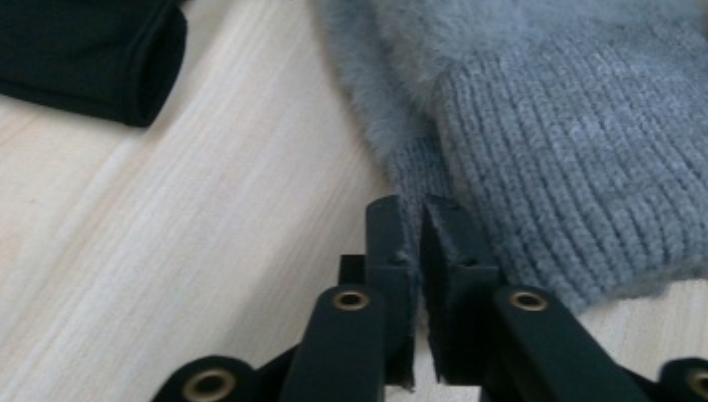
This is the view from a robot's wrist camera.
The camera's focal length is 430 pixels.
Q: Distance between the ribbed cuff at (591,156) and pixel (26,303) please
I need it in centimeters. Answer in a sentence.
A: The real-world distance between the ribbed cuff at (591,156) and pixel (26,303) is approximately 15.6 cm.
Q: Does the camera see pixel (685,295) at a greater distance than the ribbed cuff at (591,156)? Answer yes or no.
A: Yes
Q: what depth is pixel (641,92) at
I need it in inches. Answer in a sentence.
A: Relative to the camera, pixel (641,92) sits at a depth of 3.9 in.
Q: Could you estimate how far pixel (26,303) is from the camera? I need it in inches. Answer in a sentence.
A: Pixel (26,303) sits 5.1 in from the camera.
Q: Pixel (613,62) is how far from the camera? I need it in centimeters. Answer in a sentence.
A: Pixel (613,62) is at a depth of 10.7 cm.
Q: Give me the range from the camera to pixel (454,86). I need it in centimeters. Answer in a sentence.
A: The z-distance from the camera to pixel (454,86) is 10.7 cm.
